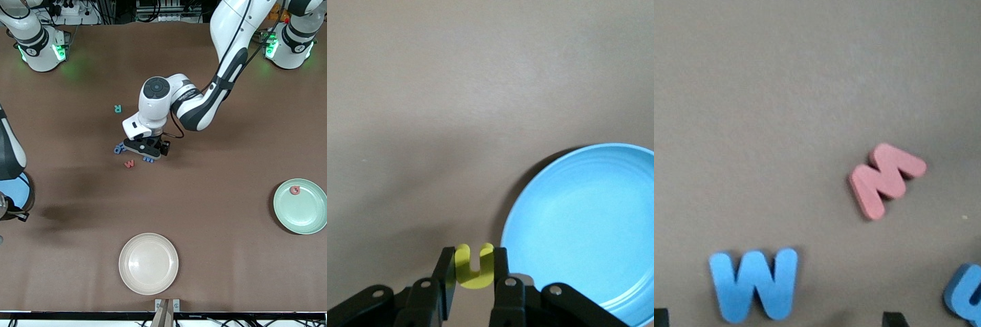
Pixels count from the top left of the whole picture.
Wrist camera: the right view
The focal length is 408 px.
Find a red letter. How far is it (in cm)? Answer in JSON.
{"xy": [886, 179], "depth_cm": 18.4}
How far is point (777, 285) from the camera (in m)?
0.181
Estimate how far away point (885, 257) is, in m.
0.191
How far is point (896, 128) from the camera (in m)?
0.193
